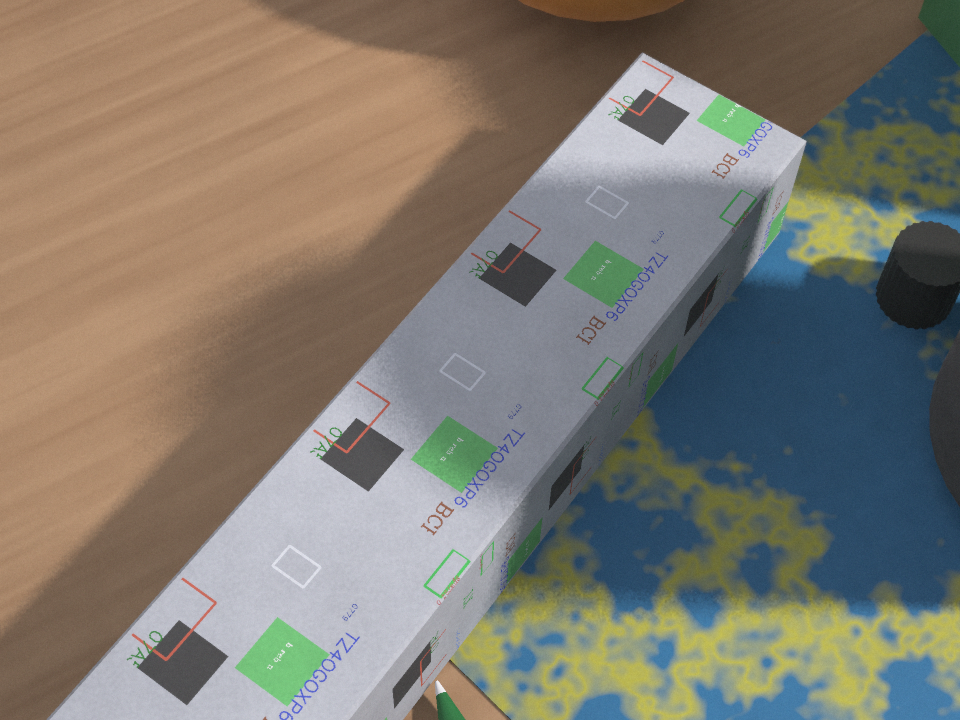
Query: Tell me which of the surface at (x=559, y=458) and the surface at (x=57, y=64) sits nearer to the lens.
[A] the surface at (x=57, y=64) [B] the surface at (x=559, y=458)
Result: [B] the surface at (x=559, y=458)
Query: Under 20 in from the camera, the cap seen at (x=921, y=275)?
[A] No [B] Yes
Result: [B] Yes
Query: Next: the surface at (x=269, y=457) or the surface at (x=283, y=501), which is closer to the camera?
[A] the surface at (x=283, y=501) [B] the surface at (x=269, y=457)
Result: [A] the surface at (x=283, y=501)
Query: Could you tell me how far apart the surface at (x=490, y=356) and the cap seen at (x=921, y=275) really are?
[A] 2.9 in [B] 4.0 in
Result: [B] 4.0 in
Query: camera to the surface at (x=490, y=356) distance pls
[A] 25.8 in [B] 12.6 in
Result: [B] 12.6 in
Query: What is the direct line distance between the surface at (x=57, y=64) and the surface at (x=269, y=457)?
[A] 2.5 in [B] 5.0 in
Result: [B] 5.0 in
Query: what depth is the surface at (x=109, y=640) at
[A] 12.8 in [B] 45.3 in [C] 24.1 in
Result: [A] 12.8 in
